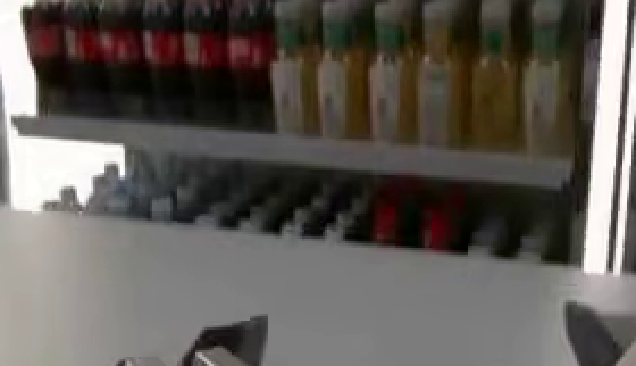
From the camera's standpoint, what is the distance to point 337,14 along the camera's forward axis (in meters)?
0.859

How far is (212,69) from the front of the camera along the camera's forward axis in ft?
3.125

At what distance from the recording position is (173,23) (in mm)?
965

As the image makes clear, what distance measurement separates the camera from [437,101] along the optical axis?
843 millimetres

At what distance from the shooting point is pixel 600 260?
83.0 cm
